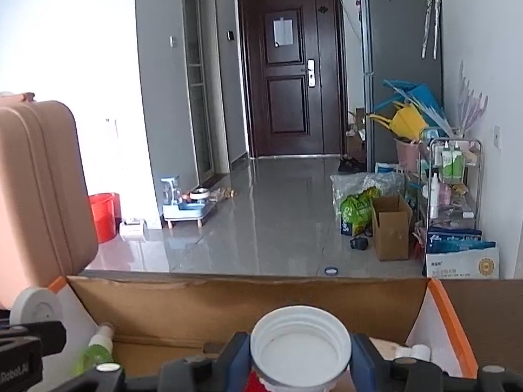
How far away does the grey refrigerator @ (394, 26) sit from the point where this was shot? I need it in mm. 2414 millimetres
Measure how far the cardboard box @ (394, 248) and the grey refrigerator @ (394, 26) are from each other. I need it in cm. 156.2 centimetres
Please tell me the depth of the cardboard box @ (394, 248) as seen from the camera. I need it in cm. 209.8 centimetres
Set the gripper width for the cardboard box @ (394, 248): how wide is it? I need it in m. 0.200 metres
